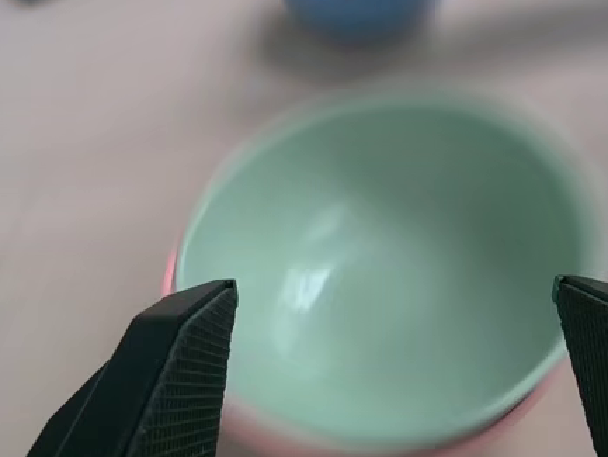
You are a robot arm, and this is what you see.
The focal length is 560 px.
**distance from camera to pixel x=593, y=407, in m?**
Approx. 0.084 m.

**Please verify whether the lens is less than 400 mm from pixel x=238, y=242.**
Yes.

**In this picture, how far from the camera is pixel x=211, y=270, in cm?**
Approx. 20.4 cm.

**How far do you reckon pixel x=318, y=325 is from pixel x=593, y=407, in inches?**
Approx. 5.7 in.

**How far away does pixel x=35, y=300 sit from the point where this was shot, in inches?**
Approx. 12.0 in.

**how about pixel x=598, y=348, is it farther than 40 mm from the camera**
Yes.

